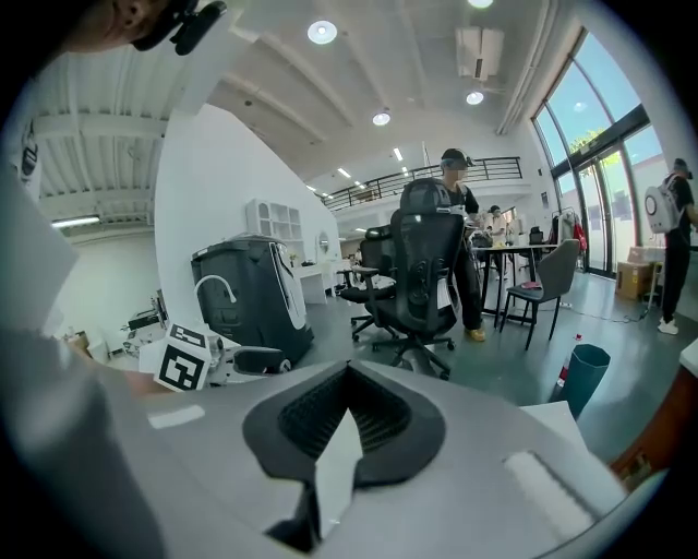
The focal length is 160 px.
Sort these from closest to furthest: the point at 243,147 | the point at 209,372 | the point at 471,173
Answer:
1. the point at 209,372
2. the point at 243,147
3. the point at 471,173

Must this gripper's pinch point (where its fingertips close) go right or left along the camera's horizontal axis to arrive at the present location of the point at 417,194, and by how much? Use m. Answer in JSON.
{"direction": "right", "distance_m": 0.320}

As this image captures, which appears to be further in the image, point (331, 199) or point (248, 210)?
point (331, 199)

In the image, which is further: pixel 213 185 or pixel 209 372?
pixel 213 185

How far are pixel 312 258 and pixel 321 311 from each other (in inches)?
49.09

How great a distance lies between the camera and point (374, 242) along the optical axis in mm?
1806

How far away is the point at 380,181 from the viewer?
5.095 metres

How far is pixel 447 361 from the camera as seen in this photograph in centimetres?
98.7

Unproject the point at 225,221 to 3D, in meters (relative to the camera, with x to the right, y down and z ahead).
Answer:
(-1.536, -0.734, 1.680)

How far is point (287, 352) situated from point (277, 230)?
1.925 m

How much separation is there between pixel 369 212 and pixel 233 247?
502.8 cm

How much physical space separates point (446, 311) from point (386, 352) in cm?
61.6

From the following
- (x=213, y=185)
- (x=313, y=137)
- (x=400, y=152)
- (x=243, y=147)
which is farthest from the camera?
(x=400, y=152)

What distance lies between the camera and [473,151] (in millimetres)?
3512

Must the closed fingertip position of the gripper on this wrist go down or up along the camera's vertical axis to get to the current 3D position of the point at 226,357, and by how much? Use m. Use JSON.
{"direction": "down", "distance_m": 0.067}

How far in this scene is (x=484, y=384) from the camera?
696mm

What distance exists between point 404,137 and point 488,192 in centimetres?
321.5

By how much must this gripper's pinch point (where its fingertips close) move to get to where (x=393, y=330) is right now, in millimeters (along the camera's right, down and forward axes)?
(391, 388, 1291)

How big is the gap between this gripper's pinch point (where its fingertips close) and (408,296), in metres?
0.776

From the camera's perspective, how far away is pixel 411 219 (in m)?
0.690

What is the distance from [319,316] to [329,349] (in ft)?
3.118

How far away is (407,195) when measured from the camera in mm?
699

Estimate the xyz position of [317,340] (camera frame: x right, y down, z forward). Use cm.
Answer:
(-31.1, 58.1, 153.7)

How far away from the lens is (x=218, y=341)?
208 millimetres

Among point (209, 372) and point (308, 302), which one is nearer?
point (209, 372)

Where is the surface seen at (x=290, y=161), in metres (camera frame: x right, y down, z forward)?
(-2.063, -4.170, 4.819)

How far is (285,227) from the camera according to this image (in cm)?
249.8
